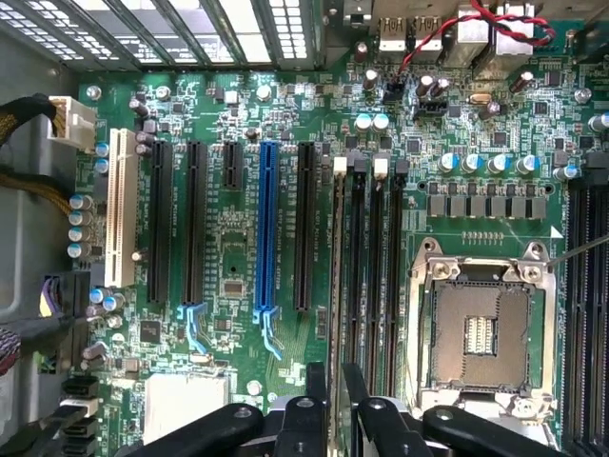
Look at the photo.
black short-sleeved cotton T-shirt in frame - no
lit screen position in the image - can't see any lit screen
ram position in the image - (x=337, y=276)
